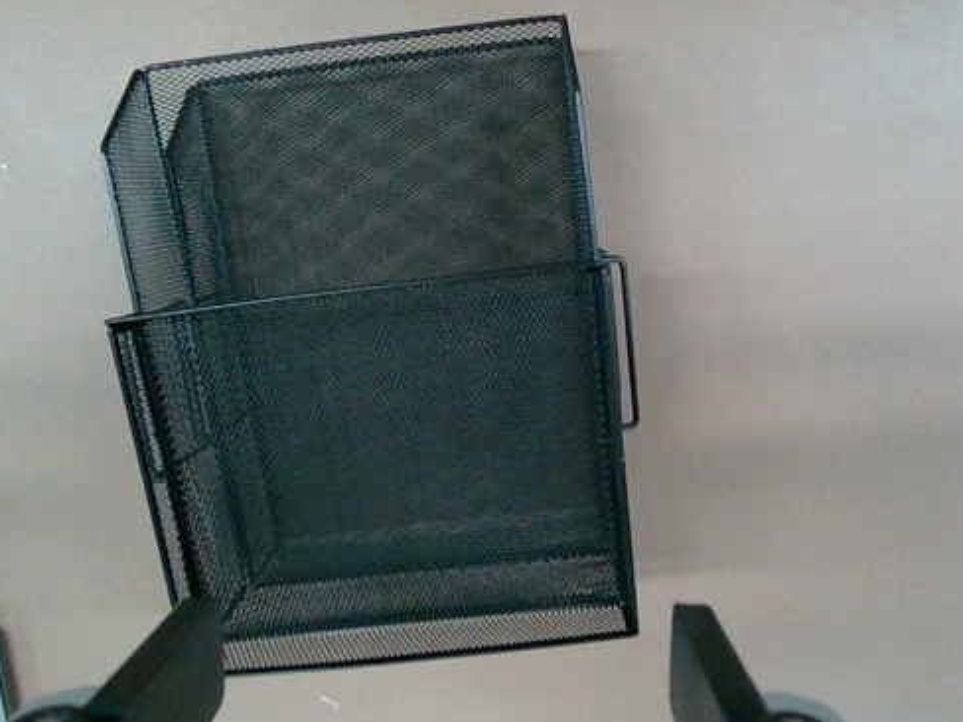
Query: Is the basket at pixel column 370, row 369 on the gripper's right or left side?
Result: left
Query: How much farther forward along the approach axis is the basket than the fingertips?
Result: 36.3 cm
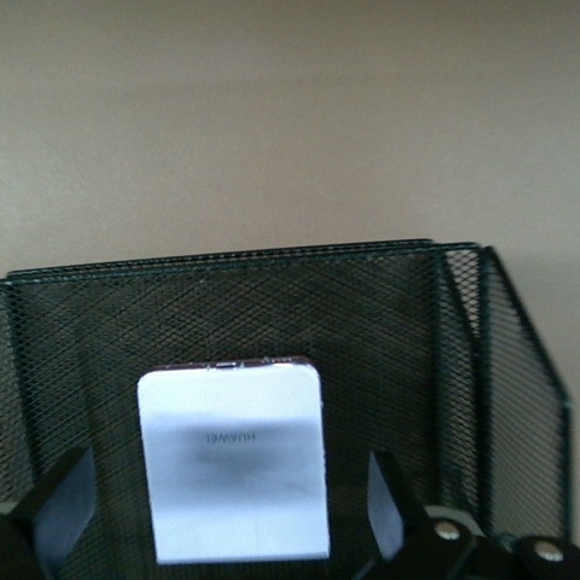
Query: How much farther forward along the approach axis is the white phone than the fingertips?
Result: 2.4 cm
